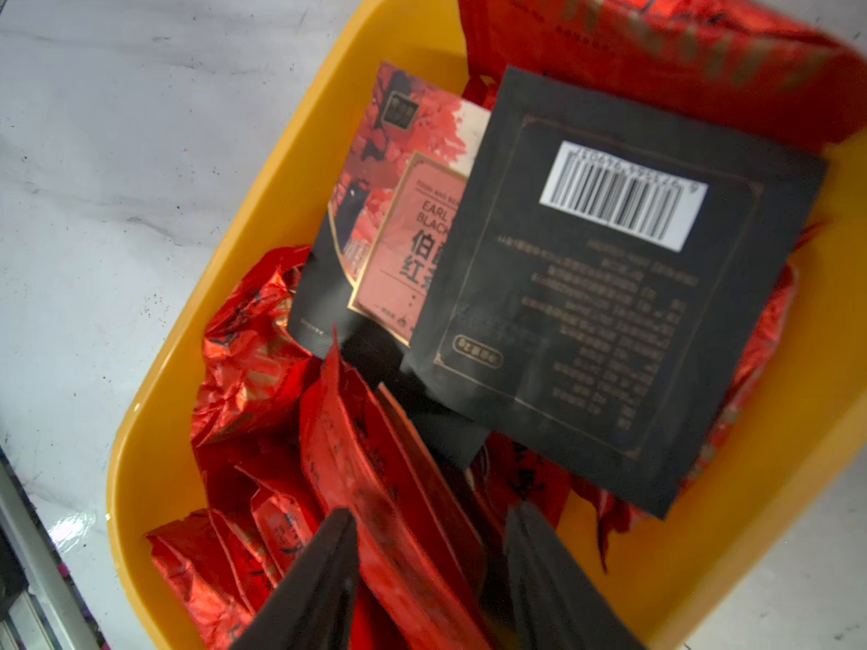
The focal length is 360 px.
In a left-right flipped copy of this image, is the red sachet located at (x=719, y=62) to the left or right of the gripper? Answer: left
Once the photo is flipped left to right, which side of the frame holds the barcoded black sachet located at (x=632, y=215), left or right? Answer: left
